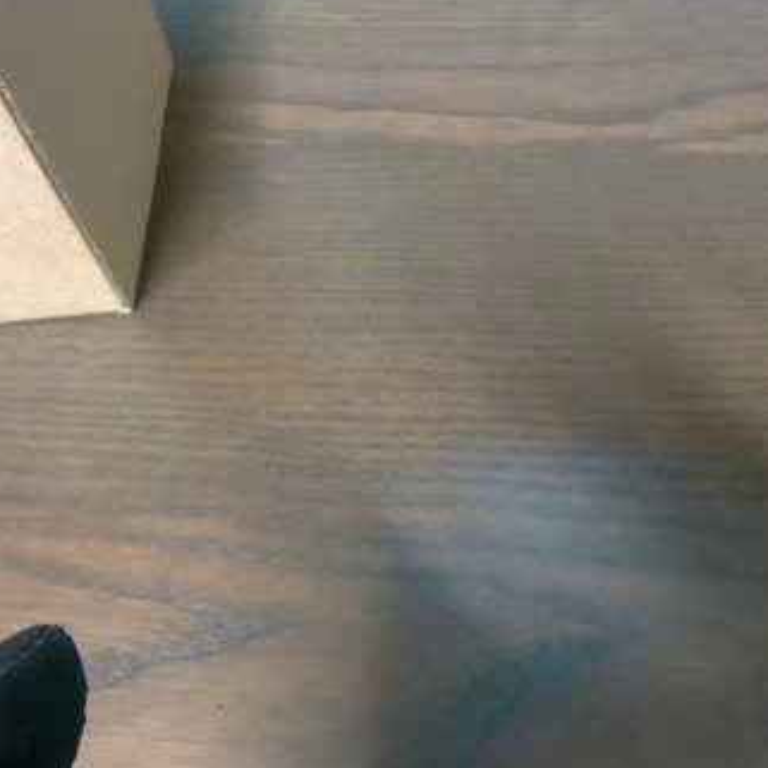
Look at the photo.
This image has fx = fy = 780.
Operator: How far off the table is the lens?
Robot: 0.192 meters
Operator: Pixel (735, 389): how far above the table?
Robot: 0.000 meters
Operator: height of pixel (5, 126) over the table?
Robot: 0.073 meters
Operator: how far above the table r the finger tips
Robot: 0.093 meters
